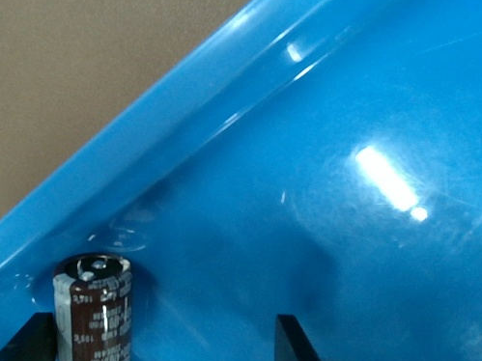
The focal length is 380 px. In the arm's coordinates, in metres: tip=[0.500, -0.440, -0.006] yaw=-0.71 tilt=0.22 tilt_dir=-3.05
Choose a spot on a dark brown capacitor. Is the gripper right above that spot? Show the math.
Dark brown capacitor: pixel (97, 330)
Spot straight below the gripper: (165, 334)
Error right in the picture ~ -0.020 m
Error up in the picture ~ 0.019 m
Picture right, in the arm's axes = (cos(yaw), sin(yaw)) = (cos(-0.71), sin(-0.71)) = (0.758, -0.652)
Picture up, in the arm's axes = (-sin(yaw), cos(yaw)) = (0.652, 0.758)
Move = error right * picture right + error up * picture up = -0.020 * (0.758, -0.652) + 0.019 * (0.652, 0.758) = (-0.003, 0.027) m
New position = tip + move = (0.500, -0.440) + (-0.003, 0.027) = (0.497, -0.413) m
Length of the move = sqrt((-0.003)**2 + 0.027**2) = 0.027 m
Lined up (within 0.02 m)? 0.027 >= 0.02, so no
